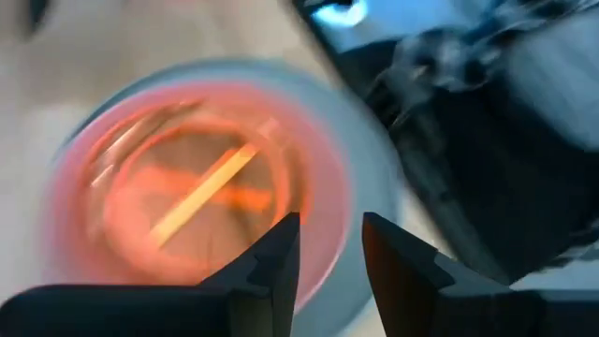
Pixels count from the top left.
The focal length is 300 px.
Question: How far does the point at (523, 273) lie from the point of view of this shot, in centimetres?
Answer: 25.2 centimetres

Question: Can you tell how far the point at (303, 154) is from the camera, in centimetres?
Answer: 23.2 centimetres

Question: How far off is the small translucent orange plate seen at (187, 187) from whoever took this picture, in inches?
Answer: 8.6 inches

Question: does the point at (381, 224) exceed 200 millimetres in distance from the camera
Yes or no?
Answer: no

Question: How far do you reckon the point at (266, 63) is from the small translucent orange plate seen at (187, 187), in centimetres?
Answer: 14.9 centimetres

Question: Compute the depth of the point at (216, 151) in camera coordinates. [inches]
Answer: 9.5 inches

